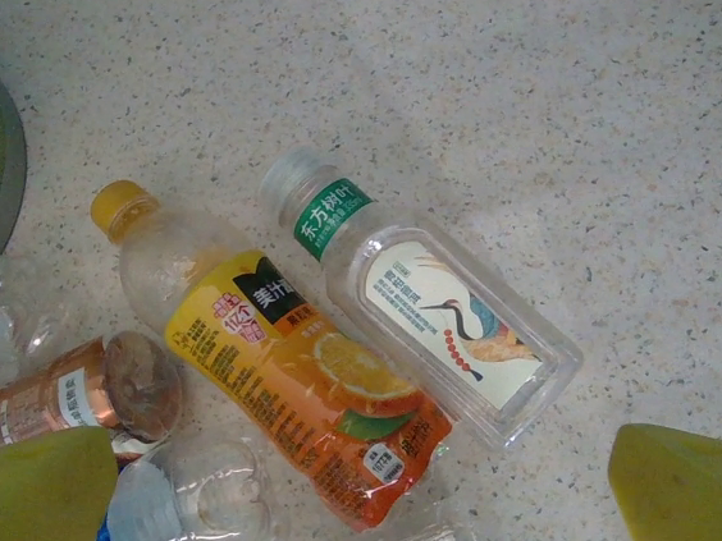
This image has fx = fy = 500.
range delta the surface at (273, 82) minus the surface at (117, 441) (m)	0.077
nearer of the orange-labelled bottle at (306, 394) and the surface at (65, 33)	orange-labelled bottle at (306, 394)
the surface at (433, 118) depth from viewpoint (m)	0.282
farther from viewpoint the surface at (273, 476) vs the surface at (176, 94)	surface at (176, 94)
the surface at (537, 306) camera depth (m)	0.258
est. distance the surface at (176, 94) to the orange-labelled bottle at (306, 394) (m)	0.209
